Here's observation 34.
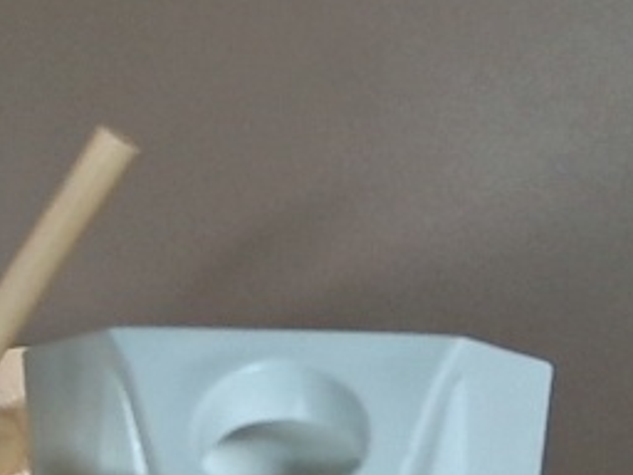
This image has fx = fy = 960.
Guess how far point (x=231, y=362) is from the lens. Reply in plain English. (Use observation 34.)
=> About 12.1 centimeters.
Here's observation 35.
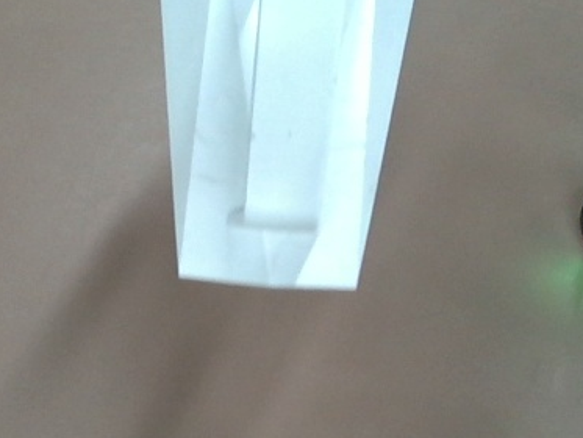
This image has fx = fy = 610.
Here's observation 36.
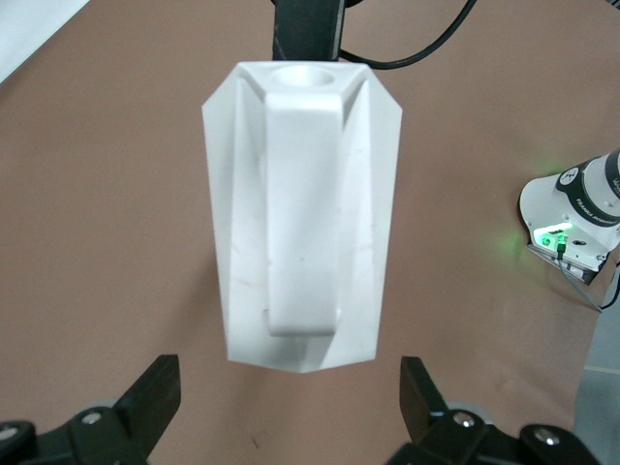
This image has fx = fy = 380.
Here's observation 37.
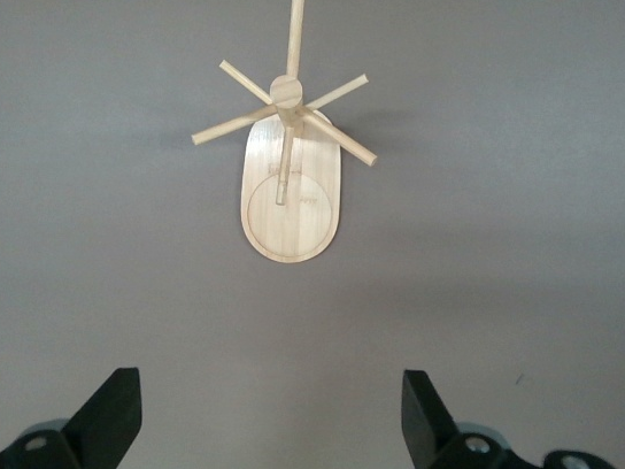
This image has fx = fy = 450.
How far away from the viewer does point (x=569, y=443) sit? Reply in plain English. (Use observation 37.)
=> Depth: 69.3 centimeters.
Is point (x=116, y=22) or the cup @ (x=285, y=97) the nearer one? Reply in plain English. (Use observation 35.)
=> That would be the cup @ (x=285, y=97).
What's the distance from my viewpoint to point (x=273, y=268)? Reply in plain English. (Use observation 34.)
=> Approximately 38.0 centimeters.
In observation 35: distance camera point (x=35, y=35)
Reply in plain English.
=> I'd estimate 70.0 centimeters.
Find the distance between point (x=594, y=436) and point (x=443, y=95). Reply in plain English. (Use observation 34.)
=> The distance is about 15.5 centimeters.
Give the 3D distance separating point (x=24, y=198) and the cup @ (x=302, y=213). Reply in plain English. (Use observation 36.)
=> Straight line: 65.5 centimeters.
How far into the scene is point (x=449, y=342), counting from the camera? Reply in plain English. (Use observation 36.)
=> It's about 69.3 centimeters away.
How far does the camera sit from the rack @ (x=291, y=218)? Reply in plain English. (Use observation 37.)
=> Looks like 62.7 centimeters.
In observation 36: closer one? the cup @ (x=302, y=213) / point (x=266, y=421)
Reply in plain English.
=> It's the cup @ (x=302, y=213).
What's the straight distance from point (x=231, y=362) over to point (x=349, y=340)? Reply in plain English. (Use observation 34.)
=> Just about 1.6 centimeters.
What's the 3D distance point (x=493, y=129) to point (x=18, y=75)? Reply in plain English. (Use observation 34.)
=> Just about 18.9 centimeters.
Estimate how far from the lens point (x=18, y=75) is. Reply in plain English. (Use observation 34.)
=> Around 37.6 centimeters.
